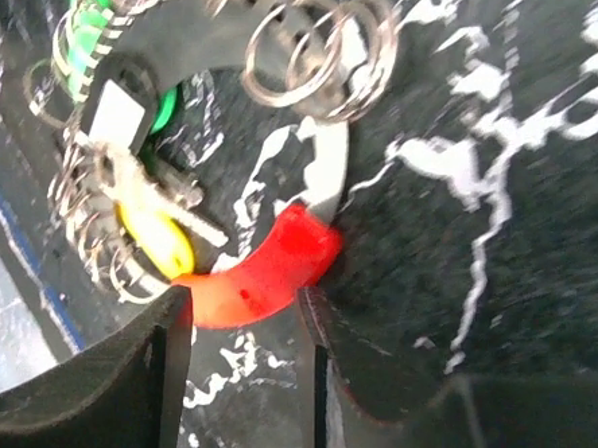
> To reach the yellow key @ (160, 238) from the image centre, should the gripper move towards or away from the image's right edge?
away from
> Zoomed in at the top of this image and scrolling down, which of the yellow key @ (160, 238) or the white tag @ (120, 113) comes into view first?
the white tag
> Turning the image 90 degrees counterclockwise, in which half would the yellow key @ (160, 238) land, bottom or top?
bottom
